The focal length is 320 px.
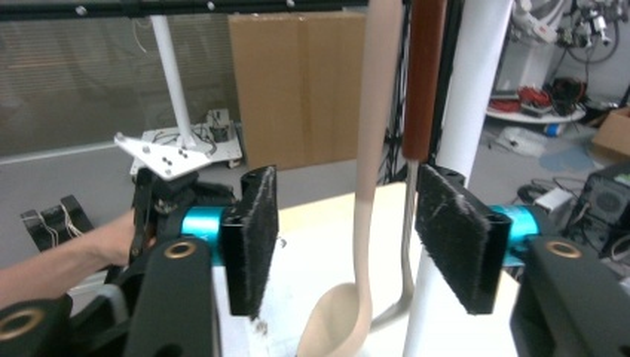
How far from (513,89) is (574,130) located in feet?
1.810

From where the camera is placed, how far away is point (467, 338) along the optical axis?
42.5 cm

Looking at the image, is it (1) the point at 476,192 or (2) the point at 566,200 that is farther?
(1) the point at 476,192

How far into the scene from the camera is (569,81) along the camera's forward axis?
2.676m

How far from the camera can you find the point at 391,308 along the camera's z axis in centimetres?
29.5

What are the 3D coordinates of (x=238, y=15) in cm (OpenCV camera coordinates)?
(-38.2, -80.5, 159.8)

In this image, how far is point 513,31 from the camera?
7.773 feet

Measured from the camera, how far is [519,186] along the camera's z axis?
1.881m

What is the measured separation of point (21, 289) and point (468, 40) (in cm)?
49.2

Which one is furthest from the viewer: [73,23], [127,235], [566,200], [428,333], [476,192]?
[73,23]

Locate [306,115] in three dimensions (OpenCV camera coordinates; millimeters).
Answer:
(-51, -374, 1942)

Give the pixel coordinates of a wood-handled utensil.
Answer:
[424,82]

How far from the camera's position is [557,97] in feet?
8.516

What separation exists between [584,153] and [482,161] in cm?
73.8

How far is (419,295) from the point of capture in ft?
0.792

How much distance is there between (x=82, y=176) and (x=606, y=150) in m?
3.442

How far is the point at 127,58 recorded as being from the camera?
7.242ft

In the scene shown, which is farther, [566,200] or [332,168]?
[332,168]
